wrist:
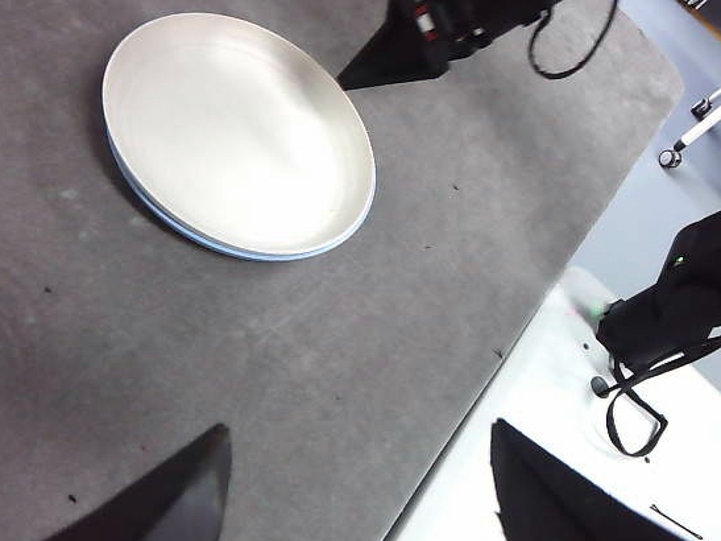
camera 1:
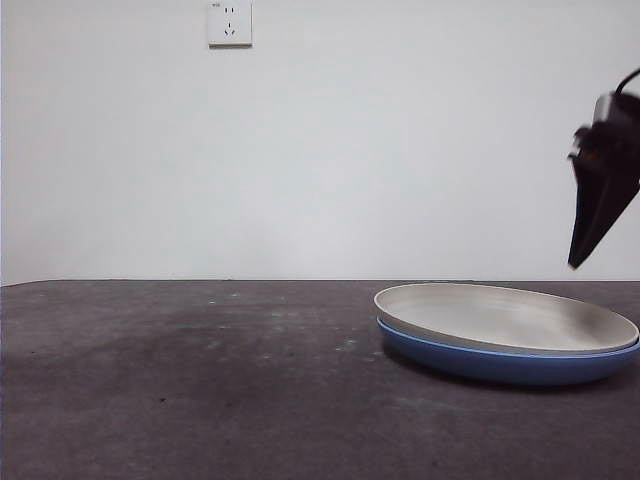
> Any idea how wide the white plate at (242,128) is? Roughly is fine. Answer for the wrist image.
21 cm
